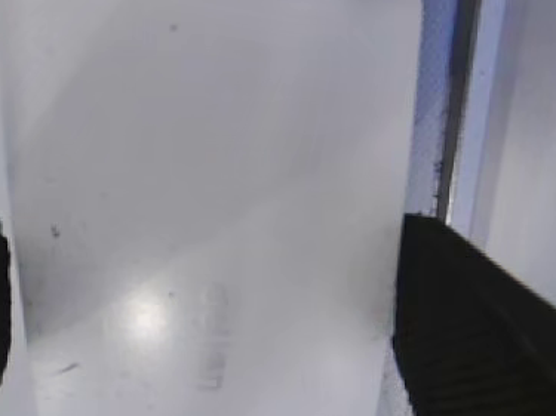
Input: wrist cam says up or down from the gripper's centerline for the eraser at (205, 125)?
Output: up
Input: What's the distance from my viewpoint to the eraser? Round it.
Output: approximately 11 cm
